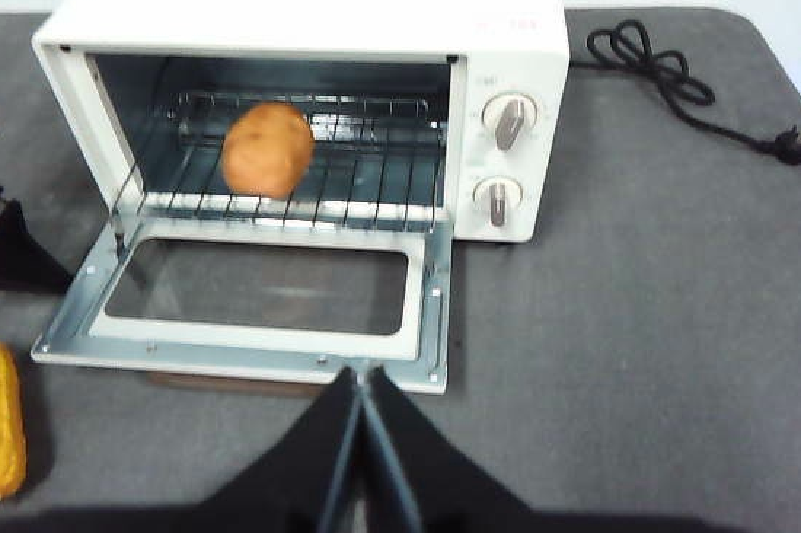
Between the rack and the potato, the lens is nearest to the potato.
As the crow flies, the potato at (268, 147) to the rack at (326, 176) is 12.3 centimeters.
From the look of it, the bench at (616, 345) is 50.1 centimeters from the camera.
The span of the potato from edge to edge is 6.7 centimeters.
